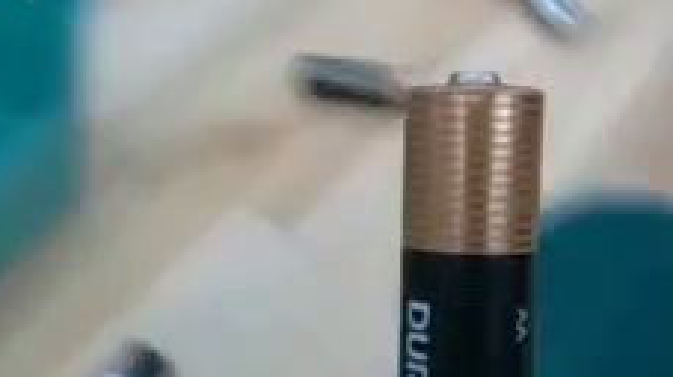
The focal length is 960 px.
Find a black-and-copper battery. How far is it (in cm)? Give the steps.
Pixel: (472, 120)
Edge pixels: (400, 315), (530, 319)
Size in pixels = √((530 - 400)² + (319 - 315)²) = 130 px
True size ≈ 1.3 cm
Distance from the camera = focal length × true size / size in pixels = 960 × 1.3 / 130 = 9.6 cm
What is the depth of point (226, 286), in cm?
31.8
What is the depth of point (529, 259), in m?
0.097
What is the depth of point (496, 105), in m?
0.093
